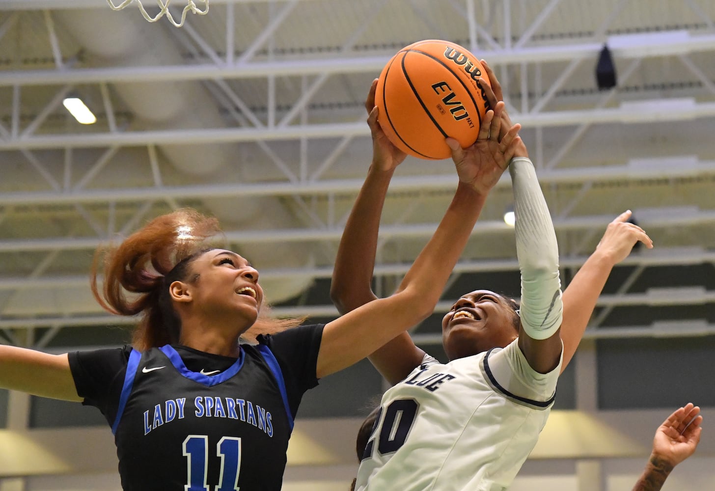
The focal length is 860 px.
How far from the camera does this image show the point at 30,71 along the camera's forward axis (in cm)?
798

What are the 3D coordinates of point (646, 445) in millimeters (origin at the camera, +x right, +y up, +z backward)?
(4124, -2849, -12328)

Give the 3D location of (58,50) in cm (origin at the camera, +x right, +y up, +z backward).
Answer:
(-268, 174, -772)

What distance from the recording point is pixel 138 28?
25.5 ft

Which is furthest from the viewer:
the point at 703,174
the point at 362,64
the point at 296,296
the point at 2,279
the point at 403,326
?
the point at 296,296

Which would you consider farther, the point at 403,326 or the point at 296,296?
the point at 296,296

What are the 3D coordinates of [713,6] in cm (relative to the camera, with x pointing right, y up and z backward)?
(355, 238, -860)

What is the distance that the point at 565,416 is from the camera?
41.4ft

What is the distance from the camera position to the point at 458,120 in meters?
2.58

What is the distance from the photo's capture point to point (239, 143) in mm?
9859

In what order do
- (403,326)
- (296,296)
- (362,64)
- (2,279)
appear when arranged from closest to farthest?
1. (403,326)
2. (362,64)
3. (2,279)
4. (296,296)

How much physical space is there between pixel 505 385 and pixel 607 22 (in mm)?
5816

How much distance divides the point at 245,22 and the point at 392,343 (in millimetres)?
6624

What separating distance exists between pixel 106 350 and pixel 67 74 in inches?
239

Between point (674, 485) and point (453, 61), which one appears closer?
point (453, 61)

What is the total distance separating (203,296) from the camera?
253 cm

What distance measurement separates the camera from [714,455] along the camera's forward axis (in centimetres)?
1229

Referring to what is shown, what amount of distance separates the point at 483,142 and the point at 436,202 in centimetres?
910

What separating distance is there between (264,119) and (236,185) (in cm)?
180

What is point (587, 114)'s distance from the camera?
7996mm

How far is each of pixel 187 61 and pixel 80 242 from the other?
261 centimetres

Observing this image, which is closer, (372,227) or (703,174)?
(372,227)

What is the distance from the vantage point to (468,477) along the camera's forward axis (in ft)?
7.80
